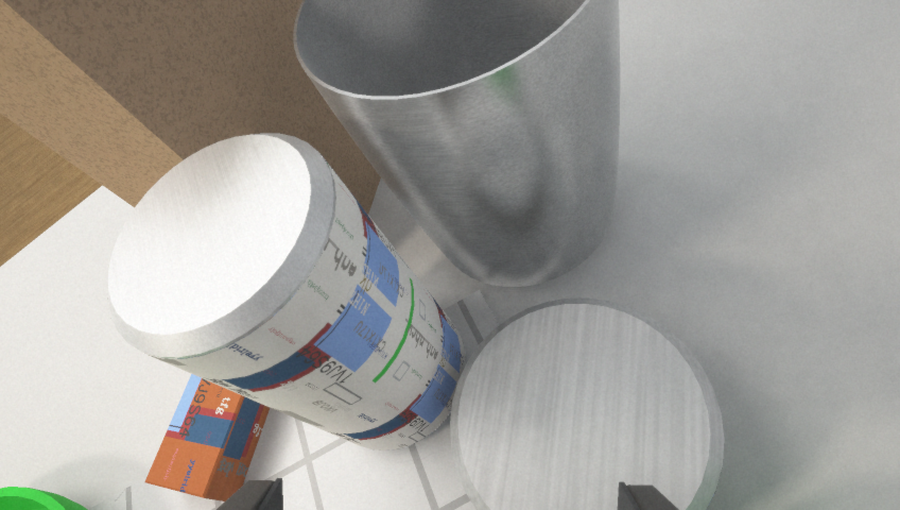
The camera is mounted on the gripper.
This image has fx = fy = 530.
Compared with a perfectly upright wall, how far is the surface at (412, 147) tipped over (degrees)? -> 1 degree
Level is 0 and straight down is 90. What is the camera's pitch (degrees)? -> 55 degrees
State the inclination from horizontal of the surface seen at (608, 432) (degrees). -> 0 degrees
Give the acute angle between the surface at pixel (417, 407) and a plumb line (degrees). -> 0 degrees
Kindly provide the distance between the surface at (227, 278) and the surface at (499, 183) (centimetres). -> 8 cm
